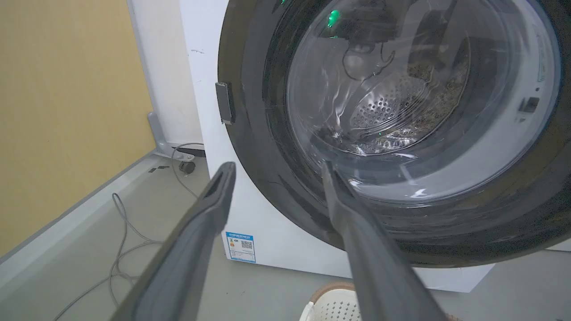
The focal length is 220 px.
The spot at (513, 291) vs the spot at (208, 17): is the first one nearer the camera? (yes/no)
No
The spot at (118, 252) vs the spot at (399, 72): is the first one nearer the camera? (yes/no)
No
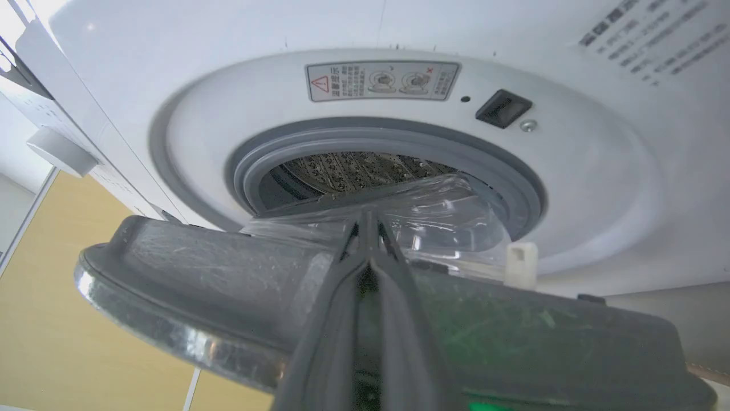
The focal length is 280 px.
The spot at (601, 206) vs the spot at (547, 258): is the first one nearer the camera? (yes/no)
Yes
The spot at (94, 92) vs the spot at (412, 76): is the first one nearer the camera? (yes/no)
No
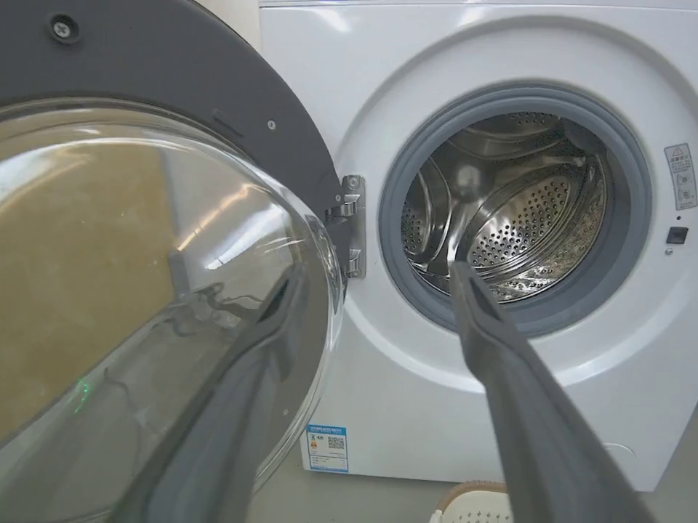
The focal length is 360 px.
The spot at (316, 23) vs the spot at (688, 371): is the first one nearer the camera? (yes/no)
Yes
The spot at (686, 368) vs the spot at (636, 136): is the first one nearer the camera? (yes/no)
No
